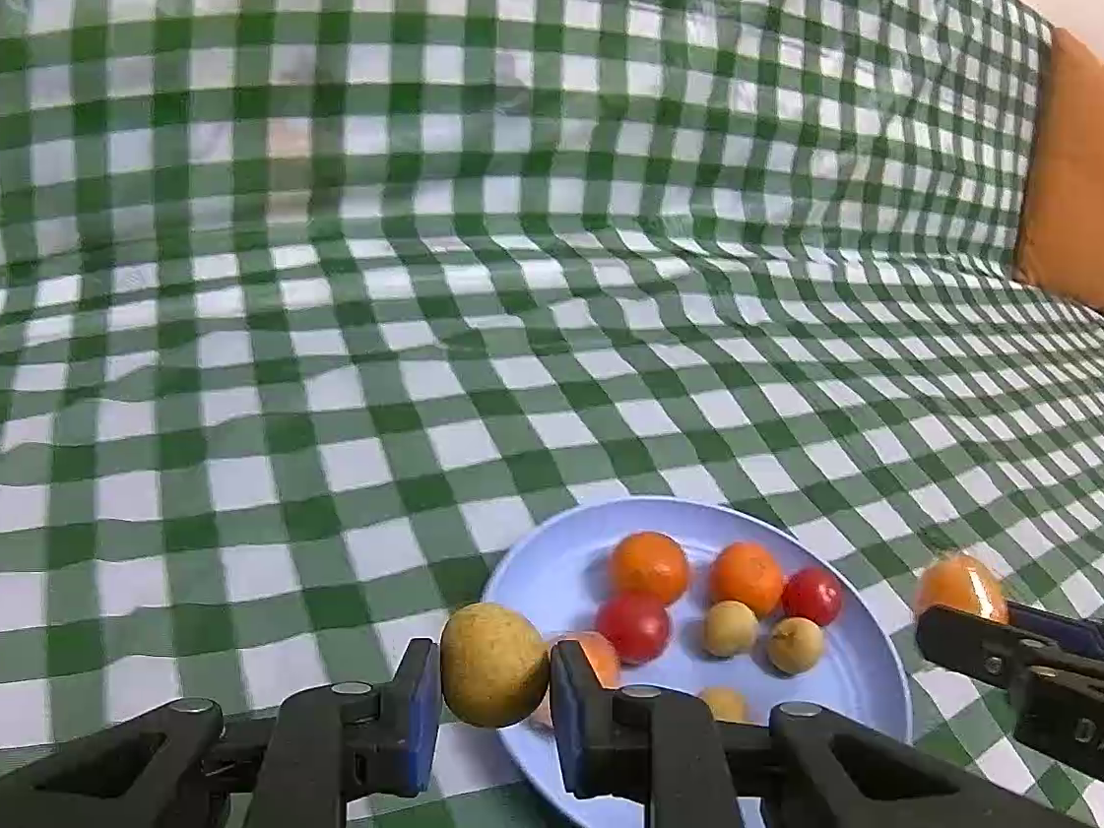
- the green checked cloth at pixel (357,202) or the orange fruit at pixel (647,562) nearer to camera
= orange fruit
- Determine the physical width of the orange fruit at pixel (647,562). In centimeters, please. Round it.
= 4
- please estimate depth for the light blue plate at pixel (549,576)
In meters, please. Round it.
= 0.34
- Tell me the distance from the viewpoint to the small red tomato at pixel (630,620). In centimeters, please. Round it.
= 30
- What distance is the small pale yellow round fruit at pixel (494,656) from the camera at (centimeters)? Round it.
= 14
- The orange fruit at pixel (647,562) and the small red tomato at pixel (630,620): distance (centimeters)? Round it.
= 3
